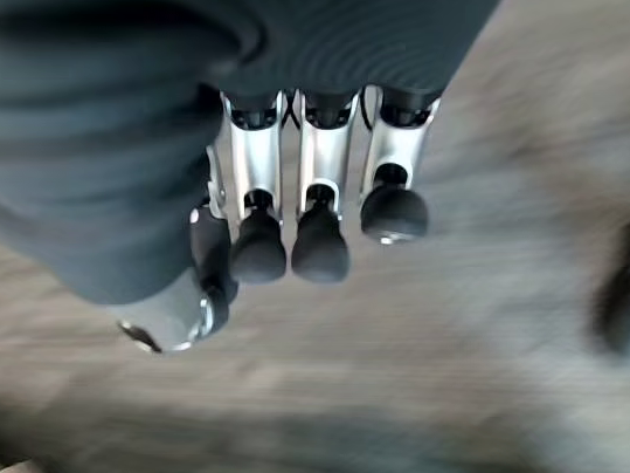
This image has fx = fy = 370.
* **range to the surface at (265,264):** 13.3 centimetres
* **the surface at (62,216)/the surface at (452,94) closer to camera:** the surface at (62,216)
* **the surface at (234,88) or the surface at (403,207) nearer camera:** the surface at (234,88)
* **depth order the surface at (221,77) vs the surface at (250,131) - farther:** the surface at (250,131)
